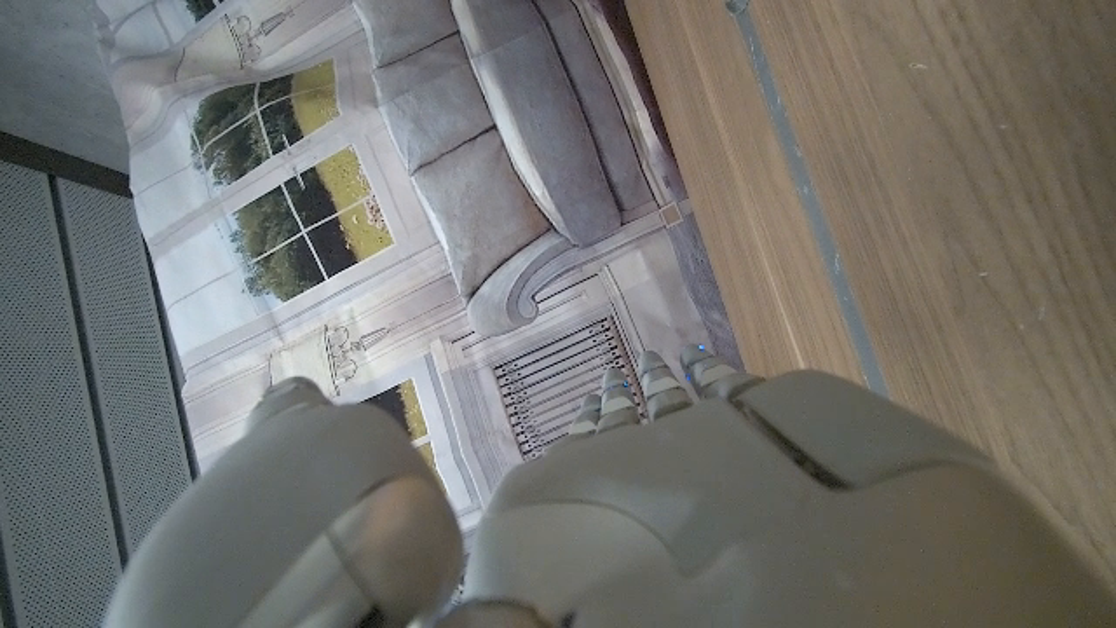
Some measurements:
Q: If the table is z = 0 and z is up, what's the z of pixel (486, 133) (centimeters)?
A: 24.4 cm
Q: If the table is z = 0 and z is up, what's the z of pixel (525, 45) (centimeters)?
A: 15.3 cm
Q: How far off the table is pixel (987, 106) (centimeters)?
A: 0.0 cm
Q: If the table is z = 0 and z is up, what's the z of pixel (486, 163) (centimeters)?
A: 25.8 cm
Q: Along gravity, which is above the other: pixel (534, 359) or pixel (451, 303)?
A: pixel (451, 303)
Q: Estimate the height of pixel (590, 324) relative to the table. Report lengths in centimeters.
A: 17.9 cm
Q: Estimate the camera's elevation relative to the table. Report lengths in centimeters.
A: 15.4 cm
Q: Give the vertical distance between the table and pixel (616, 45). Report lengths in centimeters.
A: 3.0 cm
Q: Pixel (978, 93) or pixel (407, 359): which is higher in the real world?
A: pixel (407, 359)
